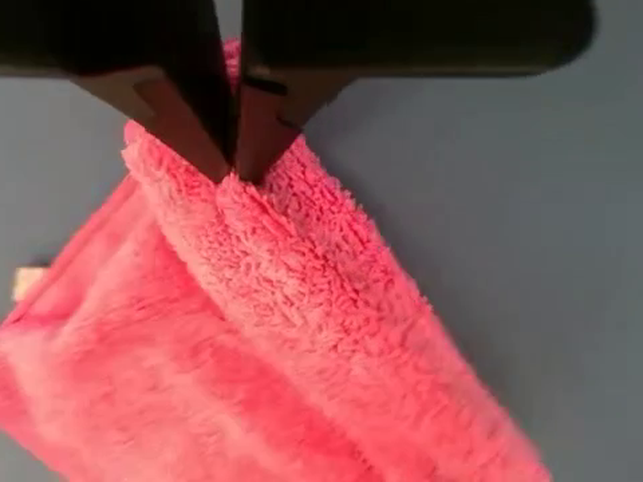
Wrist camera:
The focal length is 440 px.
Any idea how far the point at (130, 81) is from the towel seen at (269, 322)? 8.1 cm.
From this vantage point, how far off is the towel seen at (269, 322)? 12.4 cm.
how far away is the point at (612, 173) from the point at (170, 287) 12.7 cm.
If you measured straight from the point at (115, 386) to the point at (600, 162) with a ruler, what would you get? 16.9 cm.
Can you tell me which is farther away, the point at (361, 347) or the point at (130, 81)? The point at (361, 347).
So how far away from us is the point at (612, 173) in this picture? 11.2 cm.
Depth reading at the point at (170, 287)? 13.8 cm.
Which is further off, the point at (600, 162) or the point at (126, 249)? The point at (126, 249).
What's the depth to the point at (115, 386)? 15.6 cm.
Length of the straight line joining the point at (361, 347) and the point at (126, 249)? 8.1 cm.
